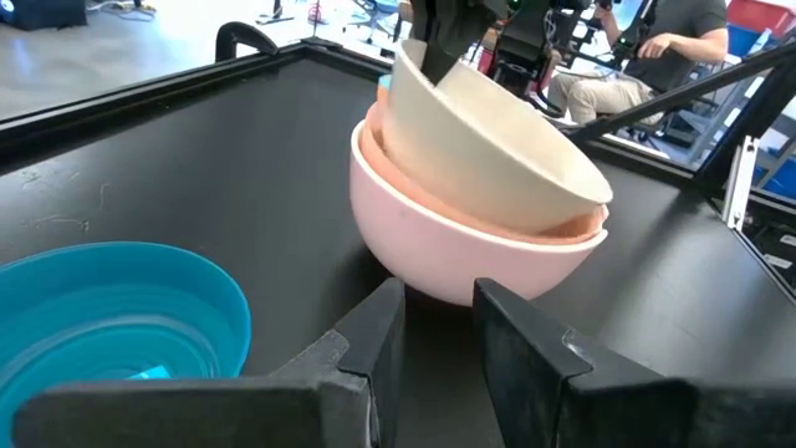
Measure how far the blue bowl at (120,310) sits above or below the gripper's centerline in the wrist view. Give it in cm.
down 5.9
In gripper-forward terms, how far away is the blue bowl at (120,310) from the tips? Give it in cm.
8.7
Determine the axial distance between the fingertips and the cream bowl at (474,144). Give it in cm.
9.9
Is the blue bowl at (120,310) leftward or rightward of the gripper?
left
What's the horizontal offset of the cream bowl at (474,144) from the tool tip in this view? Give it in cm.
right 2.4
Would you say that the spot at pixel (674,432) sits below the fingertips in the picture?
yes
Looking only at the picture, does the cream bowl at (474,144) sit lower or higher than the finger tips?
higher
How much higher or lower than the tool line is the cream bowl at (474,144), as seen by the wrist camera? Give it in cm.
up 2.6
